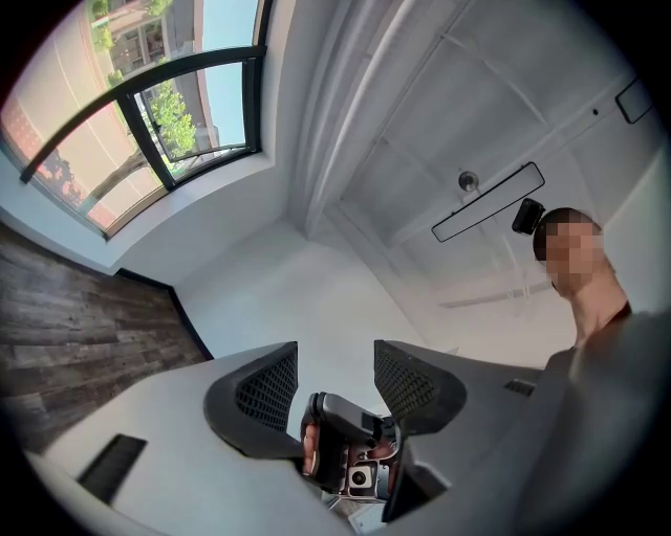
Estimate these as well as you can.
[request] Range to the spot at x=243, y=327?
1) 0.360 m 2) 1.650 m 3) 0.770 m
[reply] 2) 1.650 m
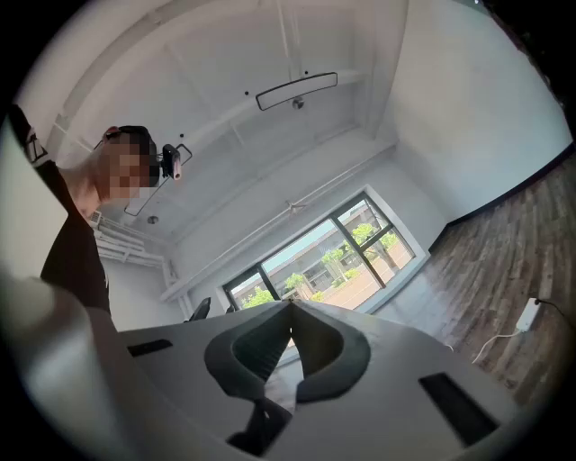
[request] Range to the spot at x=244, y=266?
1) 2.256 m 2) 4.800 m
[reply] 1) 2.256 m
